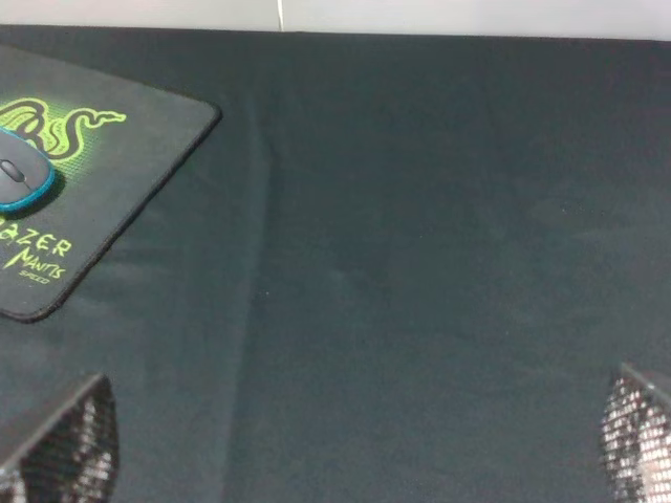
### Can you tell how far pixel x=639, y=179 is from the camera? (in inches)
The depth is 19.5 in.

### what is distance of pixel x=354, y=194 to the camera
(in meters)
Roughly 0.492 m from the viewpoint.

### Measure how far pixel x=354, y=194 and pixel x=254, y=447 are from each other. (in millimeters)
My estimate is 212 mm.

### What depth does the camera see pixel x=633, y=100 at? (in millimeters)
That's 558 mm.

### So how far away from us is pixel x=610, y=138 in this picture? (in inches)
20.7 in, roughly.

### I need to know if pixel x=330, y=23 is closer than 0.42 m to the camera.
no

